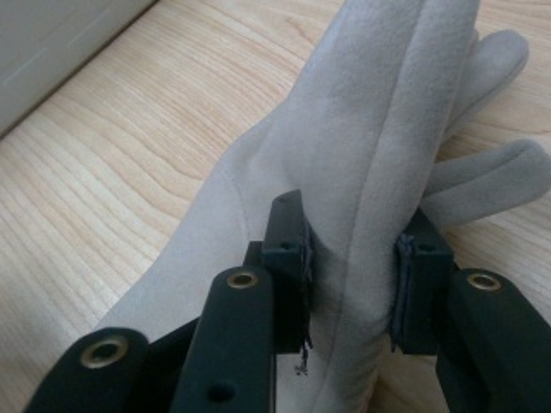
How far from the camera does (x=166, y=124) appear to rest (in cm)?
18.6

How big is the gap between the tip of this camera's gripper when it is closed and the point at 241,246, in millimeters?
34

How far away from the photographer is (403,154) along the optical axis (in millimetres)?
78

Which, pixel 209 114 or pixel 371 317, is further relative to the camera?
pixel 209 114

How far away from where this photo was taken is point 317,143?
8.5cm

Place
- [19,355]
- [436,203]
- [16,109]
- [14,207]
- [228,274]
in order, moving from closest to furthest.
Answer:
[228,274], [436,203], [19,355], [14,207], [16,109]

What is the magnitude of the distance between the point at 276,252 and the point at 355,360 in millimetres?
35

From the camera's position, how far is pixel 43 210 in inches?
7.23

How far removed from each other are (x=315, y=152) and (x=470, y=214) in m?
0.047

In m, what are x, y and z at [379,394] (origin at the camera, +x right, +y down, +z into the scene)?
(0.029, 0.052, 0.101)

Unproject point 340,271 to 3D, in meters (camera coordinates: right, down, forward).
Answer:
(0.015, 0.015, 0.085)

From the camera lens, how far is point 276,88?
0.572 feet

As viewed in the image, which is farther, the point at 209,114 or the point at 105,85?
the point at 105,85

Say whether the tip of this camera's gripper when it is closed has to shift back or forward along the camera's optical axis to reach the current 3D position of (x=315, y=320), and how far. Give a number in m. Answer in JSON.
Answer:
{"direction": "back", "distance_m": 0.022}

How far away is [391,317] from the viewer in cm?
8.4

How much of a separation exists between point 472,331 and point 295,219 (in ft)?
0.144

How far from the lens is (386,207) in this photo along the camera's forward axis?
0.262 ft

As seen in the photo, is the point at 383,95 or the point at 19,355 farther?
the point at 19,355

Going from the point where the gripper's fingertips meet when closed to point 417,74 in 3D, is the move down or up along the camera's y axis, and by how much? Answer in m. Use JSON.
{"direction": "up", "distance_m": 0.035}

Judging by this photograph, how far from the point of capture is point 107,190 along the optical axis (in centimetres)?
17.8

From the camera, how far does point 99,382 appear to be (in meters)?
0.055

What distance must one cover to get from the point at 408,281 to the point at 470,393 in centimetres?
2.3

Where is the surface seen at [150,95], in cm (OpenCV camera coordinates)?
(-6.4, -5.8, 19.9)

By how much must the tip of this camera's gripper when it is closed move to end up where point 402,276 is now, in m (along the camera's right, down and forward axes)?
(0.009, 0.006, -0.034)

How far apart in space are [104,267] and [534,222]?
0.161 meters

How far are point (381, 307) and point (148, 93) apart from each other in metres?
0.169

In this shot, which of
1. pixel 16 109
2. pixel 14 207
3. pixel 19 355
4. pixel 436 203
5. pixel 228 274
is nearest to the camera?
pixel 228 274
